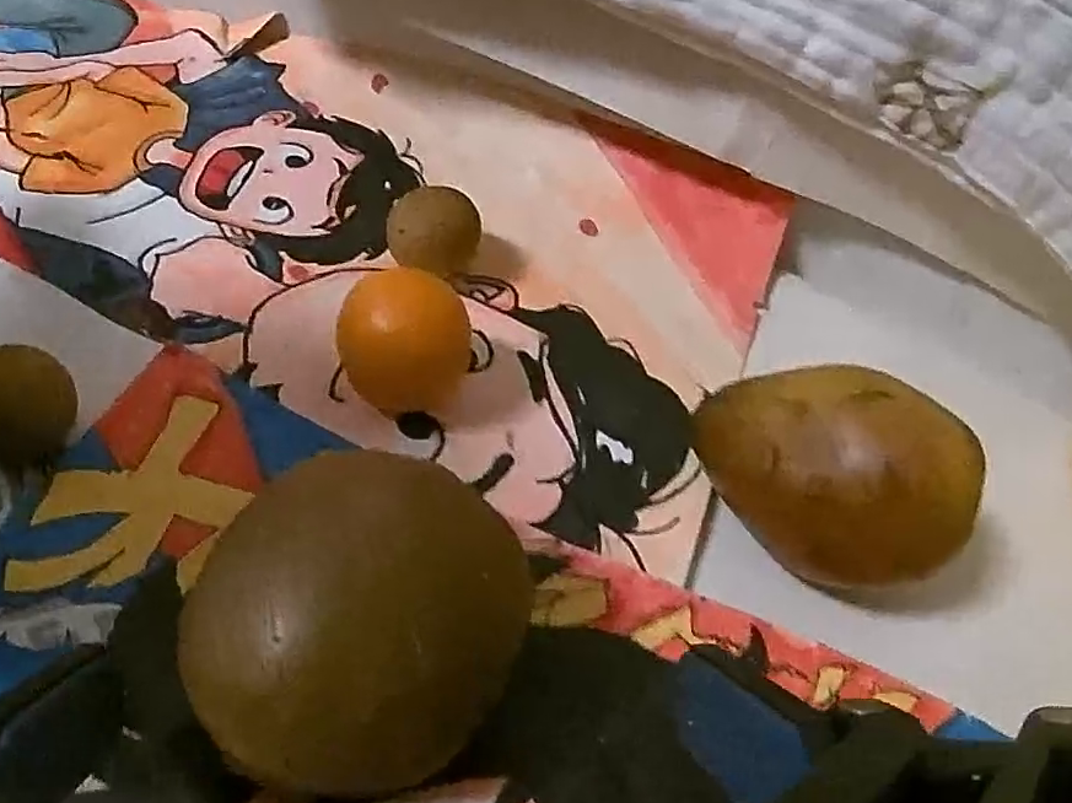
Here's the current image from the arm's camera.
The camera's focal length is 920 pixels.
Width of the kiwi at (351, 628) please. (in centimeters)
5.4
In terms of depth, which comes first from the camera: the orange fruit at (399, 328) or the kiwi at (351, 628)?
kiwi
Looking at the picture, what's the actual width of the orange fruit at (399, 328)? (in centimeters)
3.2
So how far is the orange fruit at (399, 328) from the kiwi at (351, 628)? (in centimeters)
9.0
